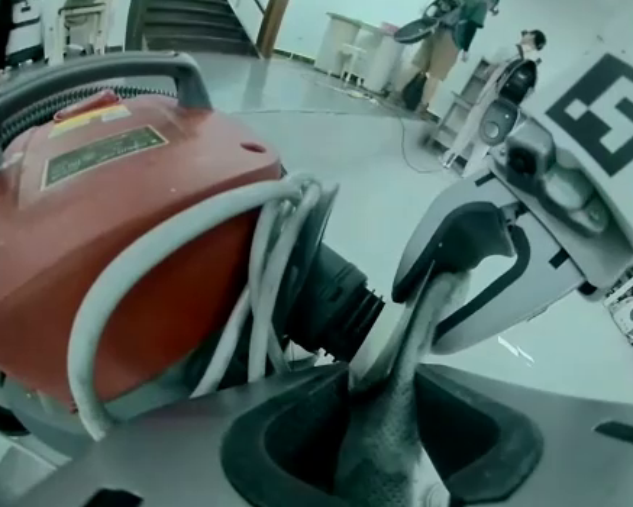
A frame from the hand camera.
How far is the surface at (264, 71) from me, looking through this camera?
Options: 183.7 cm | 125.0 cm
125.0 cm
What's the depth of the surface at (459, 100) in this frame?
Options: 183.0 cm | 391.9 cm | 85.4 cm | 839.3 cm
183.0 cm
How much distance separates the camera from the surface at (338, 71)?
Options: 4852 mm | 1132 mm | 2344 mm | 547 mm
2344 mm
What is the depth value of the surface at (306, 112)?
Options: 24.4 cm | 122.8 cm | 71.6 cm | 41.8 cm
71.6 cm
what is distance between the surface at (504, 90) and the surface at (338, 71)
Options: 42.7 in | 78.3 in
78.3 in
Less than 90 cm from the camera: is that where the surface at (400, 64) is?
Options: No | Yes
No
